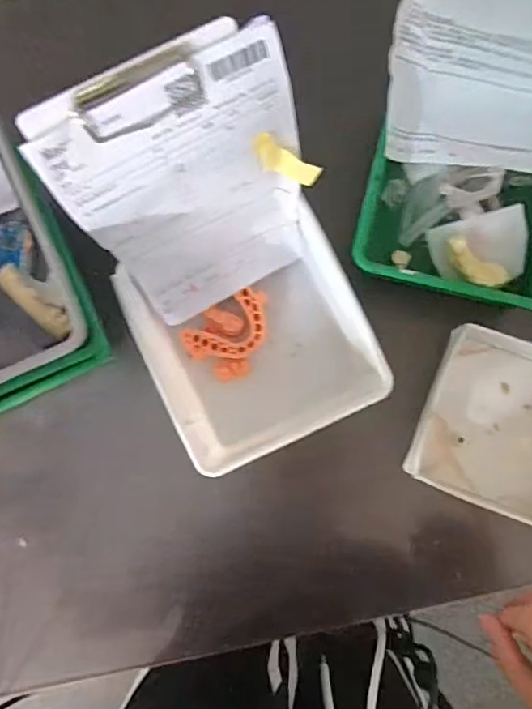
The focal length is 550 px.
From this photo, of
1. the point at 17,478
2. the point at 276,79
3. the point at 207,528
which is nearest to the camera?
the point at 276,79

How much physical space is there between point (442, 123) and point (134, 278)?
0.267 meters

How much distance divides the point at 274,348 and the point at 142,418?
0.149 metres

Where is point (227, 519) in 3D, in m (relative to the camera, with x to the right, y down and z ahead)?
(-0.039, 0.165, 0.548)

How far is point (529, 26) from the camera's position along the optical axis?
1.222 feet

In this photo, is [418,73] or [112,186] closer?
[112,186]

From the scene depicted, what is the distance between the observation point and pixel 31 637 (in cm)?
47.8

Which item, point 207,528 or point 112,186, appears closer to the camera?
point 112,186

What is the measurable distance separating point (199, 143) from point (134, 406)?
0.270m

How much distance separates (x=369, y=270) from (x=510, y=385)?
15.8 centimetres

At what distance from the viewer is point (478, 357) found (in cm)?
45.0

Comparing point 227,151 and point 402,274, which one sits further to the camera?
point 402,274

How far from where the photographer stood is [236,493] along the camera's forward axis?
554 millimetres

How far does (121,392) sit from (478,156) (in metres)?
0.359

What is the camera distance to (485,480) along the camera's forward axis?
45.1 cm

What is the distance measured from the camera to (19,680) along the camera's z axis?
0.463 m

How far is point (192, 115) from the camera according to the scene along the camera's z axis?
31.0 centimetres

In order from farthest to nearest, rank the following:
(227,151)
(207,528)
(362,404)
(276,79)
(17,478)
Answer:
1. (207,528)
2. (17,478)
3. (362,404)
4. (227,151)
5. (276,79)

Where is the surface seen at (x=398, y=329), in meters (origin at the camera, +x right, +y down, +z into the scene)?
(0.140, -0.027, 0.582)

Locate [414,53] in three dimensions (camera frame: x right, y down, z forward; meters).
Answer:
(0.107, -0.218, 0.398)

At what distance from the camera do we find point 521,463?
45.2cm

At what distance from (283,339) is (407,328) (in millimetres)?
180

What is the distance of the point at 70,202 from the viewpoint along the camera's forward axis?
1.049 feet
